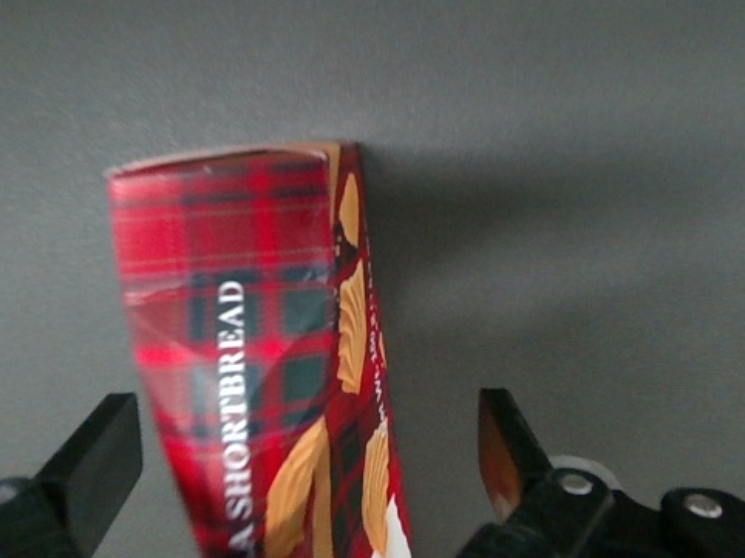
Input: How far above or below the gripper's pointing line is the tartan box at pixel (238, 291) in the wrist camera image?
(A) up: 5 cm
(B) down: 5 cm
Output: (A)
